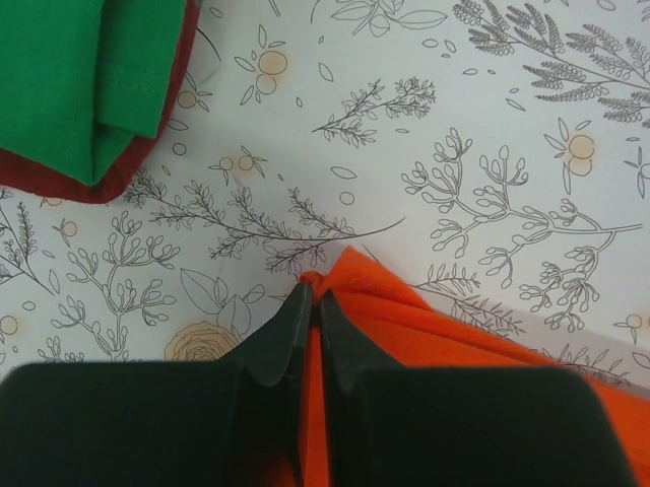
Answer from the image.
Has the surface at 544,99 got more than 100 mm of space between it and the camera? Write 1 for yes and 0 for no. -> 1
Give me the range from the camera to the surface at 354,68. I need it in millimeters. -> Roughly 175 mm
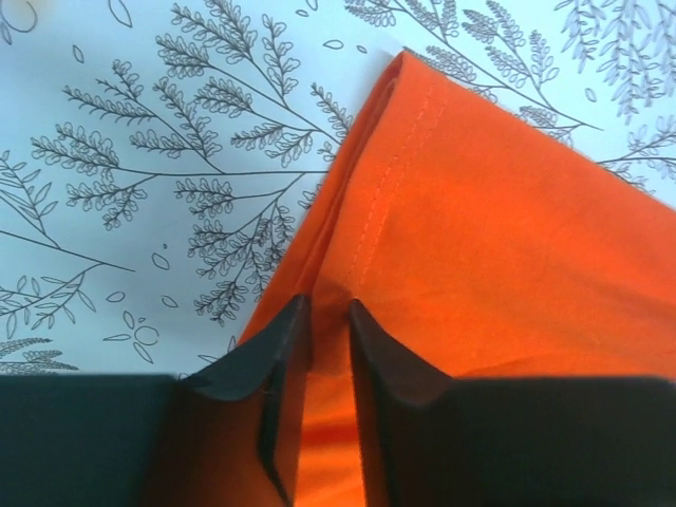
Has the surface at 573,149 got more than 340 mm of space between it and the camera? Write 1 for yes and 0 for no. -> 0
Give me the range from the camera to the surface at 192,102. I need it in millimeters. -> Roughly 127 mm
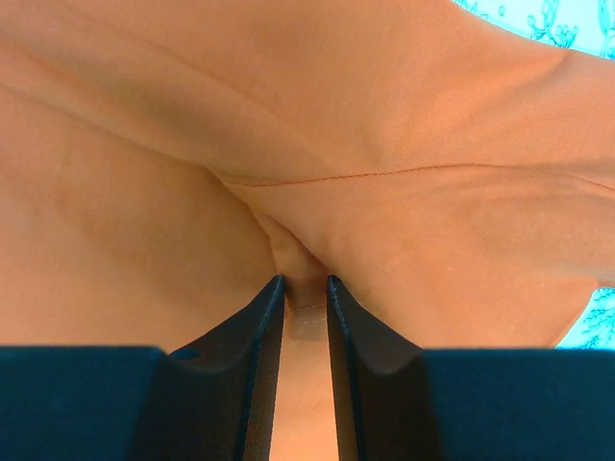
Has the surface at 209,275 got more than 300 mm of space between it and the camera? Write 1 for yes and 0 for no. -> 0
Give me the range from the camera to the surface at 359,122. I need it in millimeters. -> Roughly 130 mm
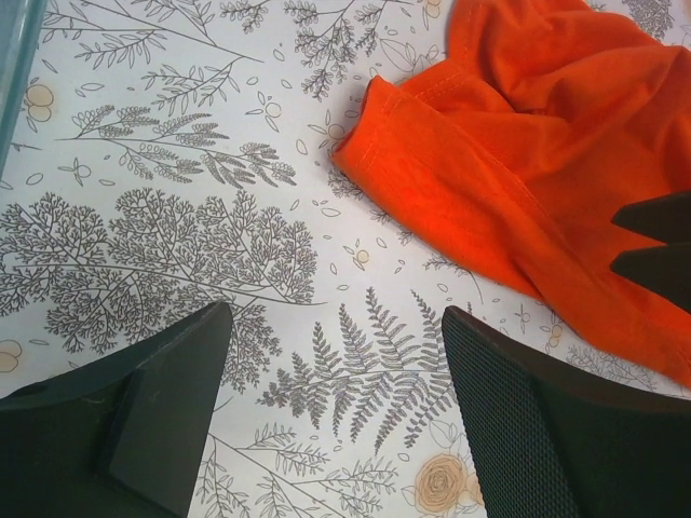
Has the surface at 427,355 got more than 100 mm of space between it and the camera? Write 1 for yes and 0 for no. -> 1
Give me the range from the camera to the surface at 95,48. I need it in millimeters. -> Roughly 194 mm
